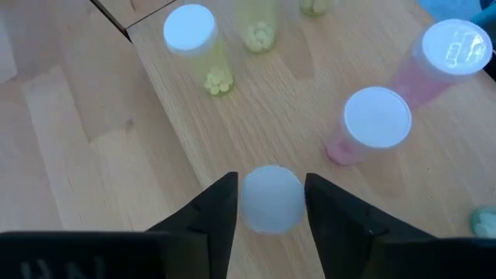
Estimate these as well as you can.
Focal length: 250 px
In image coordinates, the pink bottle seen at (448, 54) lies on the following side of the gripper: right.
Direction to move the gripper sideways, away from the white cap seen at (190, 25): right.
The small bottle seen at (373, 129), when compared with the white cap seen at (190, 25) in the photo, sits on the right.
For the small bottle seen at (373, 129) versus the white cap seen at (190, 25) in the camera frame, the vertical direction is down.
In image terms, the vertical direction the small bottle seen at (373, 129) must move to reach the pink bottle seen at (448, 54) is up.
